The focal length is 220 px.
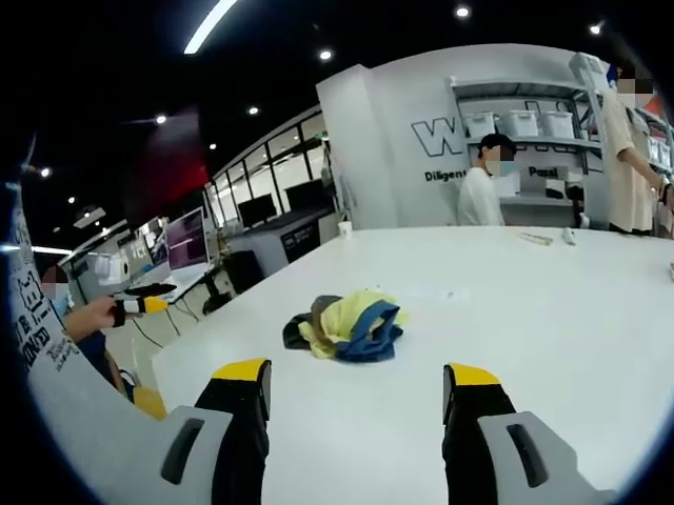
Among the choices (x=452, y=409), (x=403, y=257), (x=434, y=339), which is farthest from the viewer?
(x=403, y=257)

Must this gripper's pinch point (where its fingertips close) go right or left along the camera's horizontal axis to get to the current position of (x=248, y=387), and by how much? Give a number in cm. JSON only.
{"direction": "left", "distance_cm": 5.2}

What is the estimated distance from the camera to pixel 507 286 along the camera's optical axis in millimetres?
409

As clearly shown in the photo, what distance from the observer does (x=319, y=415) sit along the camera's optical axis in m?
0.26

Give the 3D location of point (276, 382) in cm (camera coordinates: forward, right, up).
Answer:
(34.3, -12.7, -21.8)

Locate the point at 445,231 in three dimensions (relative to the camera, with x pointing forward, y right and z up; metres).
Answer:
(0.856, 0.406, 0.120)

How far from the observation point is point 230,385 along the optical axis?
2.89 inches

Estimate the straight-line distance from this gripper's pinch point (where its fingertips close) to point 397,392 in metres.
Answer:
0.21

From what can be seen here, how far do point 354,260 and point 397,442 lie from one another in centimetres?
66.7

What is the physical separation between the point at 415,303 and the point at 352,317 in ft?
0.55

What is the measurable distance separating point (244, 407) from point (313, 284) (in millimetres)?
658

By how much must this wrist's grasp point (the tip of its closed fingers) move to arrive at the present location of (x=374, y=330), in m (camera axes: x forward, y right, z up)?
(0.241, 0.034, -0.065)

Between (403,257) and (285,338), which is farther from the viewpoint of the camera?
(403,257)

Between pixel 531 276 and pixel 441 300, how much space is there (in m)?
0.25

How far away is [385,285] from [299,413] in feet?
1.29

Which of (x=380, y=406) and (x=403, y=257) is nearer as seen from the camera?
(x=380, y=406)

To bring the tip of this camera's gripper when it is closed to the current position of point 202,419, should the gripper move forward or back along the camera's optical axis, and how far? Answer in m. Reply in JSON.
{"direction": "back", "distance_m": 0.080}

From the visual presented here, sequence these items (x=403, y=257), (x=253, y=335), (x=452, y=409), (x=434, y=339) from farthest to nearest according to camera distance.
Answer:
(x=403, y=257), (x=253, y=335), (x=434, y=339), (x=452, y=409)

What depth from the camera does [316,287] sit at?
68.9 centimetres

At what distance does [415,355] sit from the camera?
1.094ft

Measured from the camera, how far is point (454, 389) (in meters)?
0.07

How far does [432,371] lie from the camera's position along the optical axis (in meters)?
0.29

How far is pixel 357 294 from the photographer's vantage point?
40.4 centimetres

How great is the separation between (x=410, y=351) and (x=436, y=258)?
1.271ft

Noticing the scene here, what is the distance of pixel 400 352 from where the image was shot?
347 mm

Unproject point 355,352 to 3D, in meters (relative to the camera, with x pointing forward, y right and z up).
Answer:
(0.360, 0.013, -0.158)

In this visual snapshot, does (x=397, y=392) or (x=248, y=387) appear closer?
(x=248, y=387)
